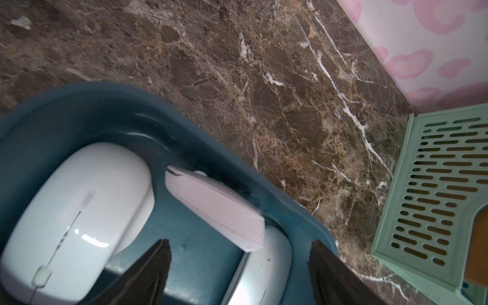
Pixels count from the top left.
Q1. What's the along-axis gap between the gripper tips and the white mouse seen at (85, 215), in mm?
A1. 18 mm

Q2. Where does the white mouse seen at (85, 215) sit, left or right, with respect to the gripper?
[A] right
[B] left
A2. B

